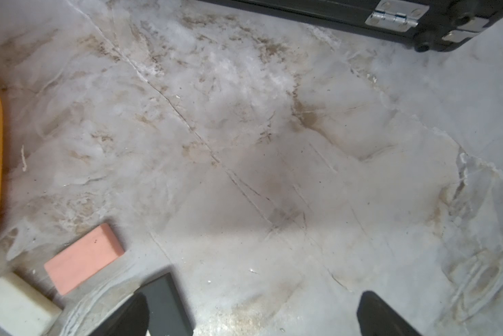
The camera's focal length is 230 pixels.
If the white eraser at [15, 306] were picked up and set down at the dark eraser at [169, 326], it would have traveled across the image to the right.
Toward the dark eraser at [169, 326], the black latched case at [424, 8] needs a camera-frame move of 7 inches to the left, 8 inches down and 0 inches forward.
The gripper lines up with the pink eraser at [78, 262] by moving to the left.
In this shot, the vertical image direction of the black latched case at [424, 8] with respect to the pink eraser at [78, 262] is up.
For the black latched case at [424, 8] versus the white eraser at [15, 306] in the camera frame, the vertical direction is up.
